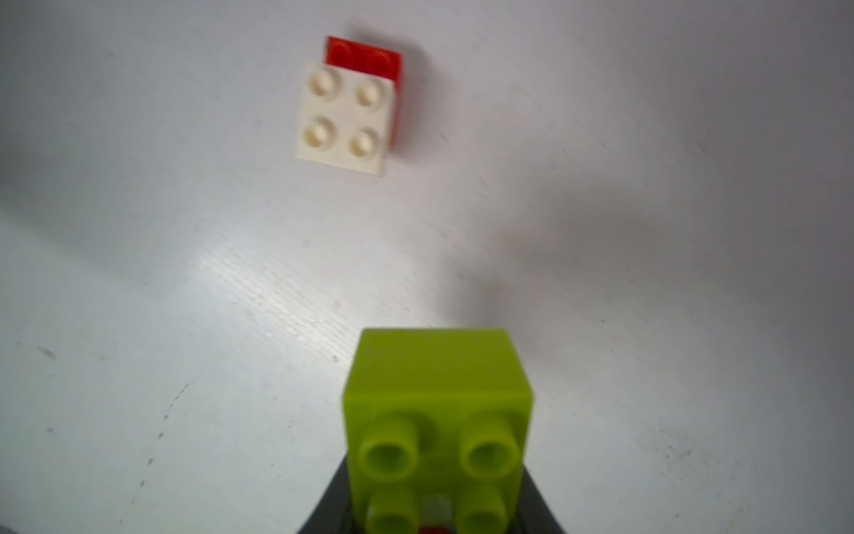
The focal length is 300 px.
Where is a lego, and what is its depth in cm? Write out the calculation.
Pixel: (348, 99)
Edges: (301, 108), (390, 128)
Size in the image = √((390 - 301)² + (128 - 108)²) = 91 px
Physical size ≈ 3.2 cm
Distance = focal length × physical size / size in the image = 300 × 3.2 / 91 = 10.5 cm
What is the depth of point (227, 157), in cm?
14.2
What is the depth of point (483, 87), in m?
0.14
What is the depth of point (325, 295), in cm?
15.9
